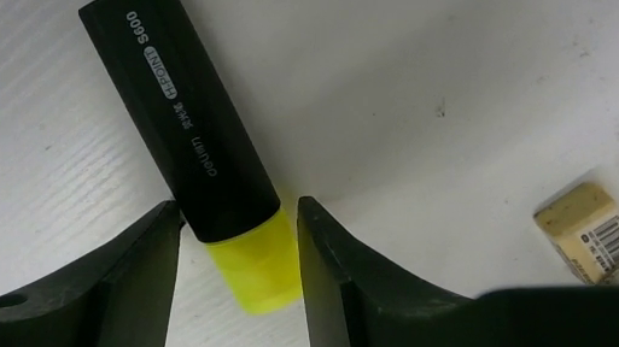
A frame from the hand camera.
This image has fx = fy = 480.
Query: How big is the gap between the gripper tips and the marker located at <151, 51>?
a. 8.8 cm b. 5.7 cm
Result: b
